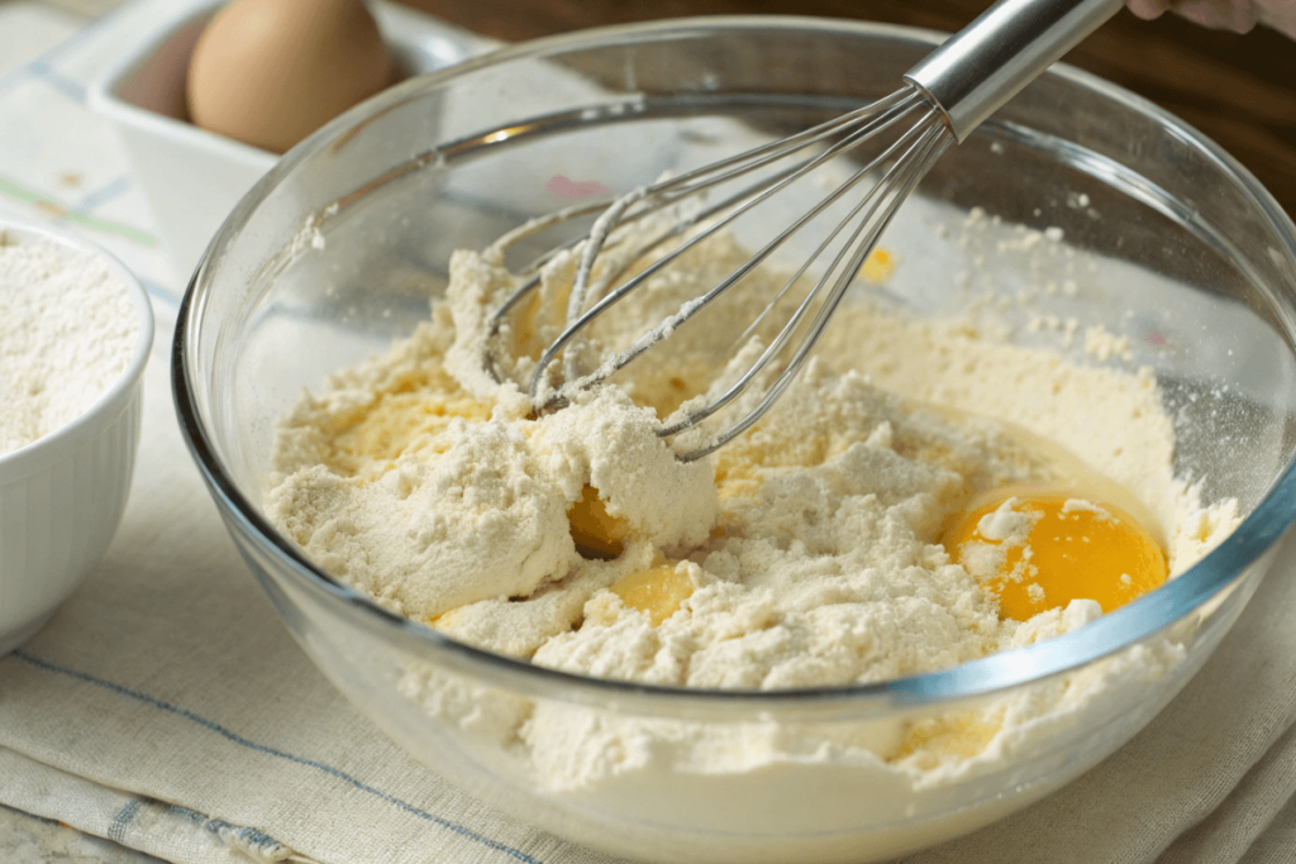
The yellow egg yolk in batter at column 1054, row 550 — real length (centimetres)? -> Probably 4.3 cm.
